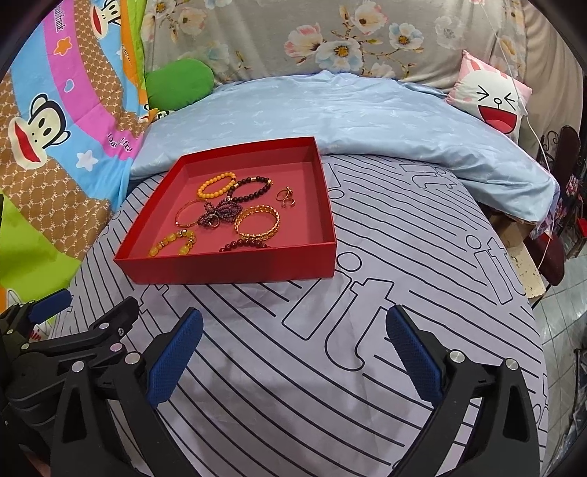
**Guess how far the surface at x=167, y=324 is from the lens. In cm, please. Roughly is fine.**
Roughly 20 cm from the viewpoint.

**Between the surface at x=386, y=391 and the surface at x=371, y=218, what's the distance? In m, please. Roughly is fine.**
approx 0.20 m

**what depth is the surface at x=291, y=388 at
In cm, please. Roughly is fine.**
Depth: 16 cm.

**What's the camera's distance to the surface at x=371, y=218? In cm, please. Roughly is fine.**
The camera is 27 cm from the surface at x=371, y=218.

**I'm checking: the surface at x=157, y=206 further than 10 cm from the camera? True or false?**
true

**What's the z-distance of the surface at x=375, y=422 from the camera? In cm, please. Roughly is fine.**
Close to 13 cm.

